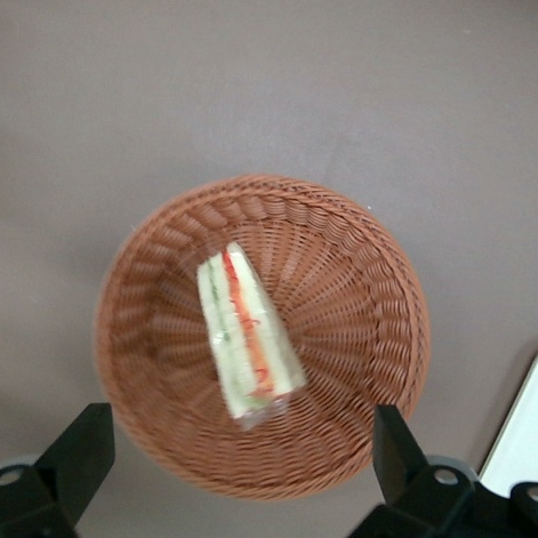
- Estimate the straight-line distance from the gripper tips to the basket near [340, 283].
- 26.7 cm
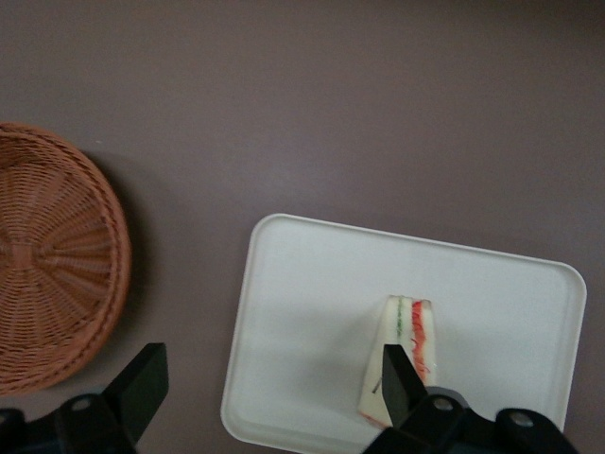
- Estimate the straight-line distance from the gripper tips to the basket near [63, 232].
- 38.1 cm
